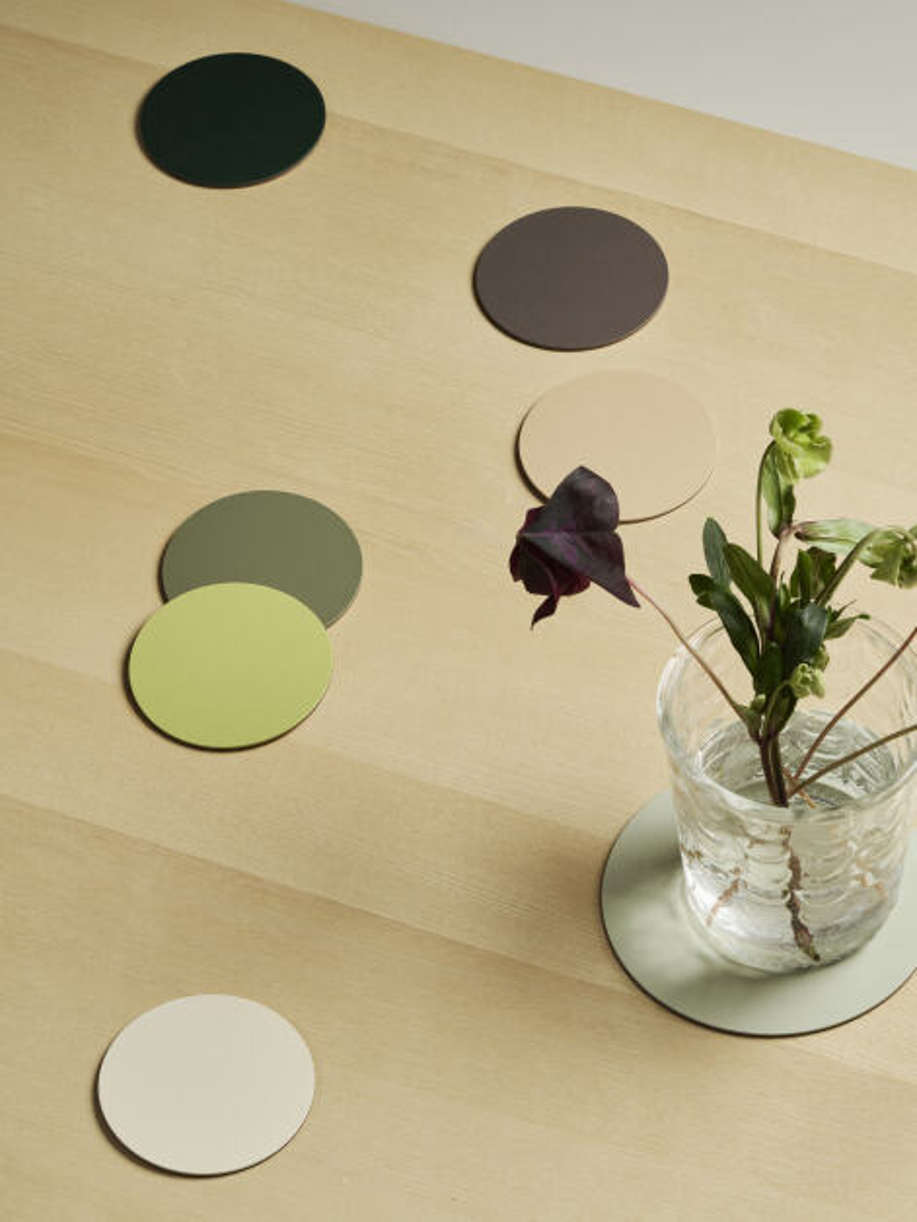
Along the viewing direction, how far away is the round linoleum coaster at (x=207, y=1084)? About 44.9 inches from the camera.
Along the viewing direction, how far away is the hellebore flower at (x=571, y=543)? About 39.6 inches from the camera.
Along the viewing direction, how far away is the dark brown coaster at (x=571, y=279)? About 55.5 inches from the camera.
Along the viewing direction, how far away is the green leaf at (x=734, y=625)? About 41.6 inches from the camera.
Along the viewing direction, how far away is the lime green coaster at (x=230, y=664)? About 50.0 inches from the camera.
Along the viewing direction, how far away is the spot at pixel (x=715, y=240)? About 55.8 inches from the camera.
